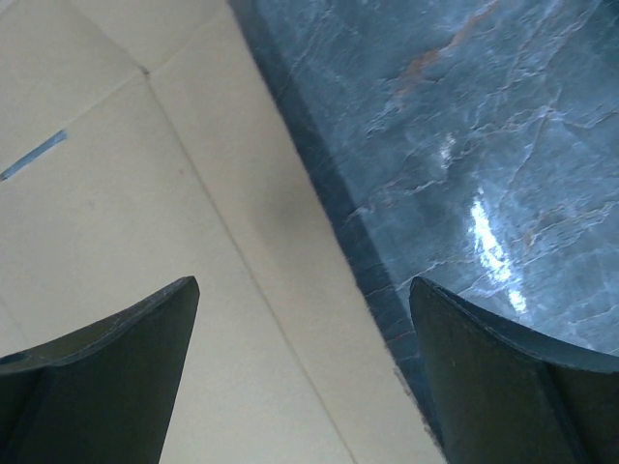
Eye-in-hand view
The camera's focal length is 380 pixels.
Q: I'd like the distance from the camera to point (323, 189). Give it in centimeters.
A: ~17.9cm.
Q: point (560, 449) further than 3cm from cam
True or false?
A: True.
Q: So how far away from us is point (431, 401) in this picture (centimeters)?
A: ~19.8cm.
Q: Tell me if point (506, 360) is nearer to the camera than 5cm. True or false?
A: False.
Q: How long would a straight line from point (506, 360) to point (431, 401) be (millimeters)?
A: ~137mm.
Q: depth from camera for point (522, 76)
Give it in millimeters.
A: ~147mm.
